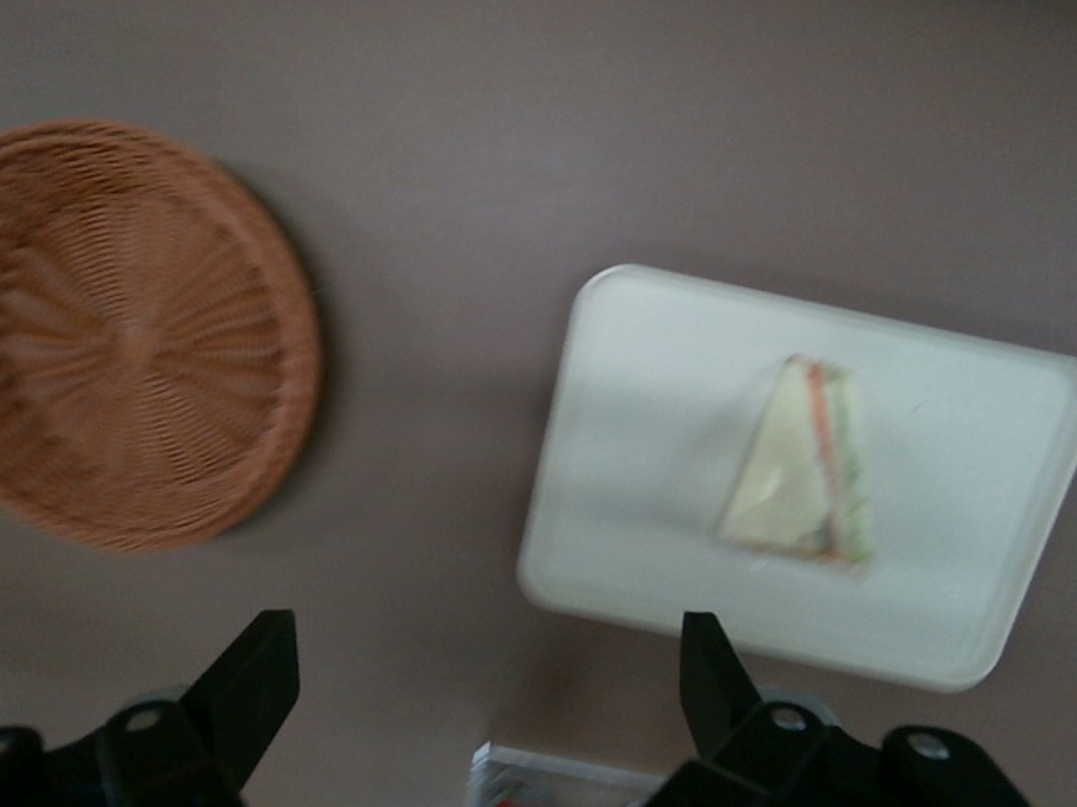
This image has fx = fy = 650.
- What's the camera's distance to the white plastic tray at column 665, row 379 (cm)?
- approx. 47.8 centimeters
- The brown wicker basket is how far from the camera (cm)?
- approx. 48.7 centimeters
